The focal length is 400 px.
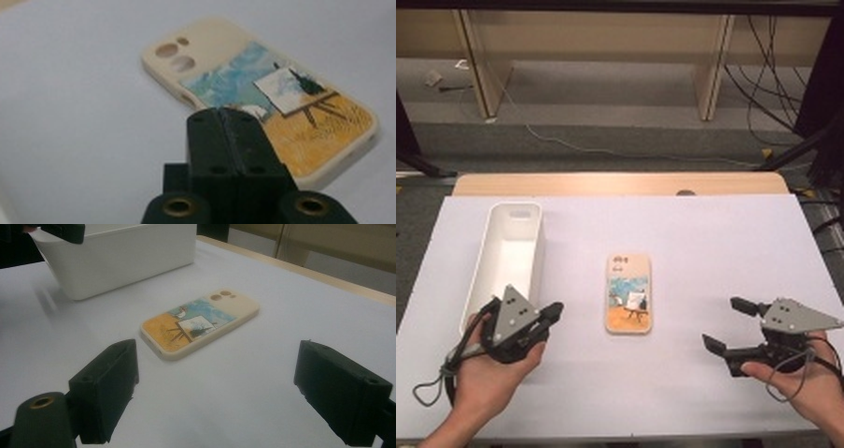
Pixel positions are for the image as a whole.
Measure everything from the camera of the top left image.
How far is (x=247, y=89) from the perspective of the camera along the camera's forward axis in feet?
0.889

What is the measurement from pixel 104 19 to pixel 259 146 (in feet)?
1.034

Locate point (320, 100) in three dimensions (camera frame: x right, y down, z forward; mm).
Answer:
(78, -7, 259)

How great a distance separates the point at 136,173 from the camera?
0.243 meters

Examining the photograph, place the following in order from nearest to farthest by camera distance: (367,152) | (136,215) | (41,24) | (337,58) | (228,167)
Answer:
(228,167)
(136,215)
(367,152)
(337,58)
(41,24)

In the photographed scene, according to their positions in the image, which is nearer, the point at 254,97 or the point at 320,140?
the point at 320,140

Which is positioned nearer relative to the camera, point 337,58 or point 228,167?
point 228,167

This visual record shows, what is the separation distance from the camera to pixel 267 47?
30.3cm

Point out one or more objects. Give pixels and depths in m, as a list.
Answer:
- phone case (261, 97): 0.265 m

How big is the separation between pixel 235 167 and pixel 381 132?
210 mm

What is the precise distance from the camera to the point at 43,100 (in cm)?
29.4

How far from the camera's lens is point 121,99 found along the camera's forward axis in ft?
0.952

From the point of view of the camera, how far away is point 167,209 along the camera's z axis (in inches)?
2.60

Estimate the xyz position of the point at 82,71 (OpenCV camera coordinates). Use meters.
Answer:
(-0.092, -0.032, 0.316)

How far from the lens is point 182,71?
0.981ft

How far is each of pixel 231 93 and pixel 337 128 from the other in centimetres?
7.0

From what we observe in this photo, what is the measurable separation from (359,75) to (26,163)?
0.779 ft

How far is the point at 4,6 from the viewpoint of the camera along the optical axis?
435 millimetres
